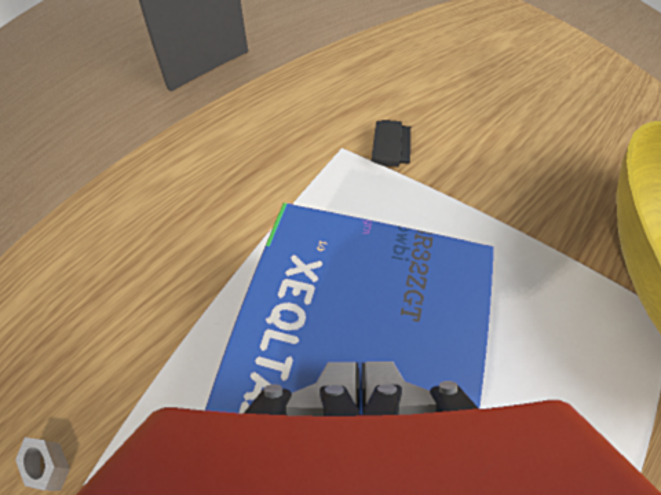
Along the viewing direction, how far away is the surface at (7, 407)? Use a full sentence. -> The surface at (7, 407) is at a depth of 15.7 cm.
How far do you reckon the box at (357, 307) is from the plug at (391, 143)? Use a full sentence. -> Between the box at (357, 307) and the plug at (391, 143), the distance is 13.6 cm.
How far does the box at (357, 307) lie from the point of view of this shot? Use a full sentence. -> The distance between the lens and the box at (357, 307) is 13.3 cm.
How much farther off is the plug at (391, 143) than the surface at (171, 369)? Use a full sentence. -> The extra depth of the plug at (391, 143) over the surface at (171, 369) is 6.2 cm.
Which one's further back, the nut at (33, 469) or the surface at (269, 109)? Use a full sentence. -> For the nut at (33, 469) versus the surface at (269, 109), the deeper object is the surface at (269, 109).
